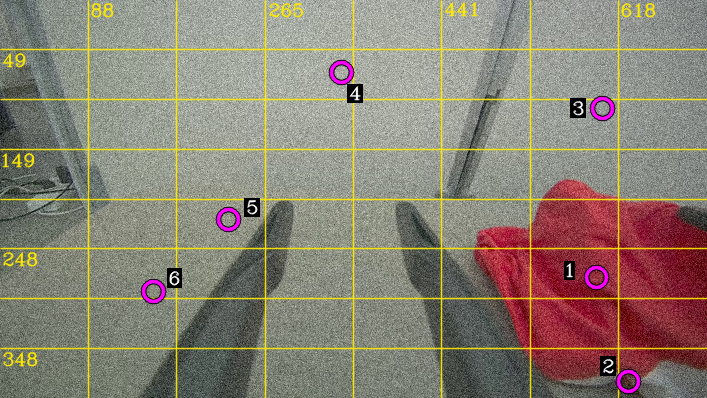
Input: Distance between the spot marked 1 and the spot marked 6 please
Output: Straight line: 34.9 cm.
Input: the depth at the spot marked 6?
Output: Around 22.9 cm.
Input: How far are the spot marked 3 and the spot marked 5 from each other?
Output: About 83.0 cm, straight-line.
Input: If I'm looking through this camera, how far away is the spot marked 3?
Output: Looks like 61.7 cm.
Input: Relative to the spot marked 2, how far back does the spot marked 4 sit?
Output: Close to 41.2 cm.
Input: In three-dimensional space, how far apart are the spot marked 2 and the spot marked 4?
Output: ~61.6 cm
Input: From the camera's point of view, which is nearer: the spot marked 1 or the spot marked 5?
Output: the spot marked 1
